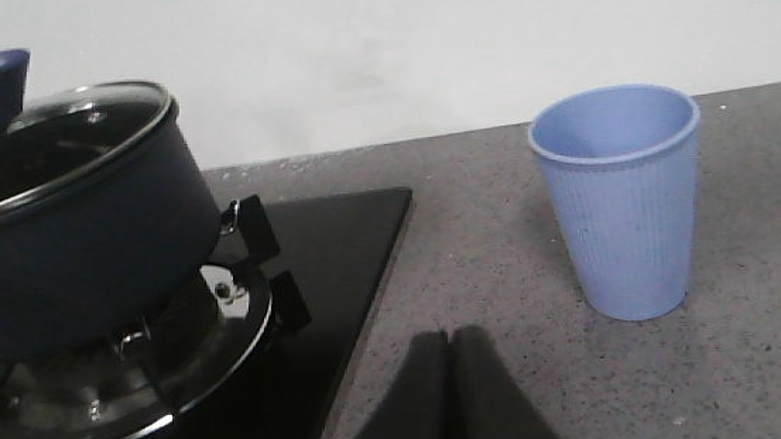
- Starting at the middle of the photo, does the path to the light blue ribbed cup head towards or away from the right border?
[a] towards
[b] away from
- [a]
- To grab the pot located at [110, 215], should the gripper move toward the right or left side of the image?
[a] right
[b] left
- [b]
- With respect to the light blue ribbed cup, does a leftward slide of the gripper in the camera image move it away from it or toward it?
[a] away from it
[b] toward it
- [a]
